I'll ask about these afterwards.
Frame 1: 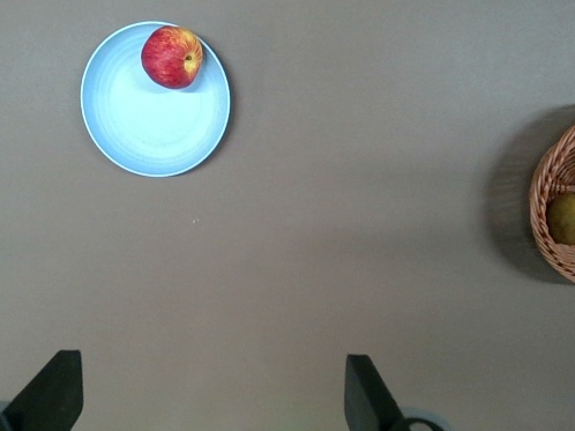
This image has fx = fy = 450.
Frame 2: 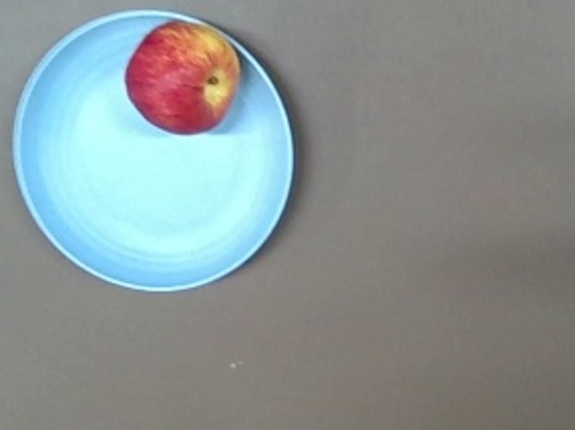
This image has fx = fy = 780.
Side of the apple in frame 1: left.
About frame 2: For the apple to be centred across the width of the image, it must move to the right.
